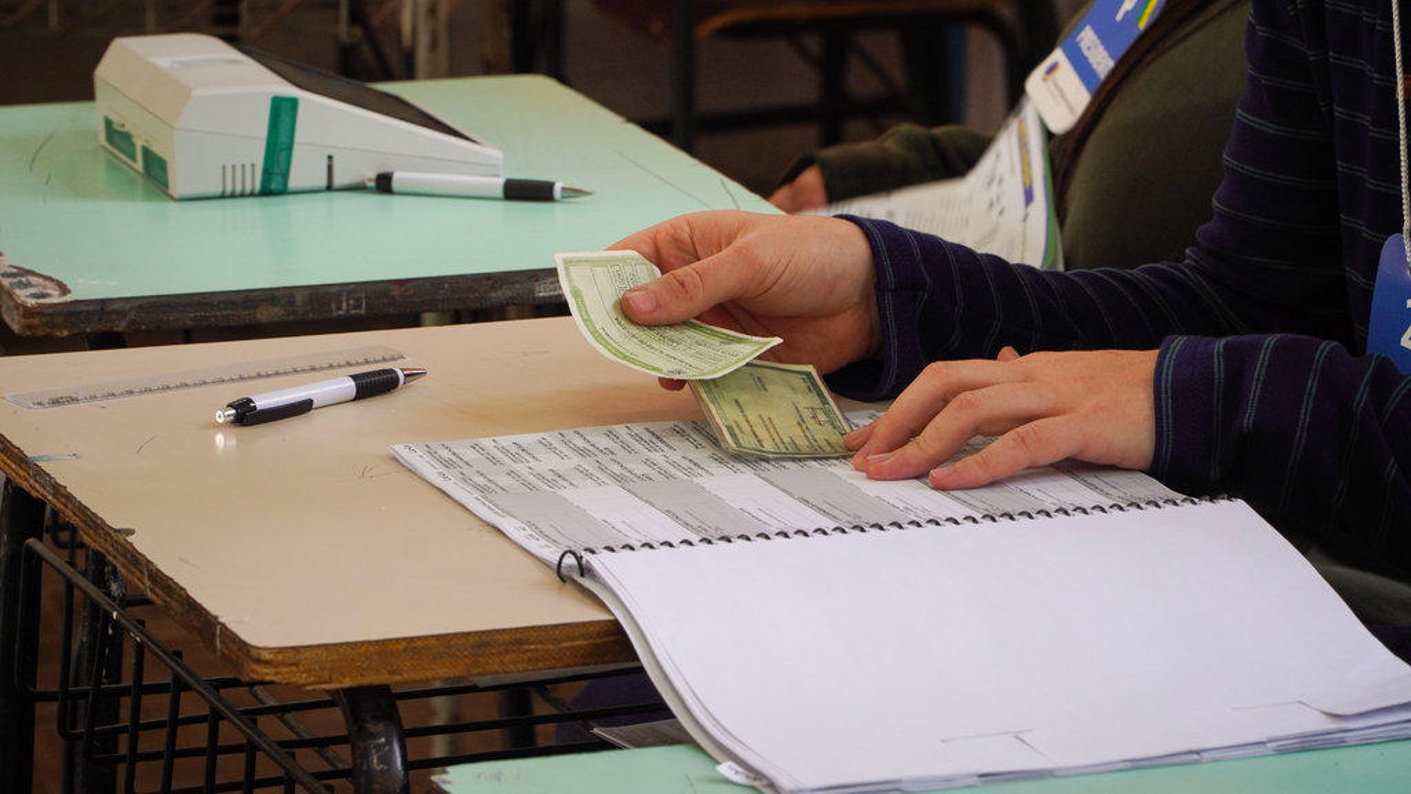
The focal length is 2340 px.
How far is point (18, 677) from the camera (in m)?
1.101
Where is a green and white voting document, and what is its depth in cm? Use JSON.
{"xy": [773, 411], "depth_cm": 105.7}
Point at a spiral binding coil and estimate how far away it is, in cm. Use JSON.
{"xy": [893, 523], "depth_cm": 92.6}
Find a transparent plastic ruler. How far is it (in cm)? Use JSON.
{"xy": [204, 377], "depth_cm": 110.1}
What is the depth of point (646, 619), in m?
0.842
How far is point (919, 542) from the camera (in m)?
0.902
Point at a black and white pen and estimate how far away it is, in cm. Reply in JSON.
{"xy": [474, 185], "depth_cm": 147.3}
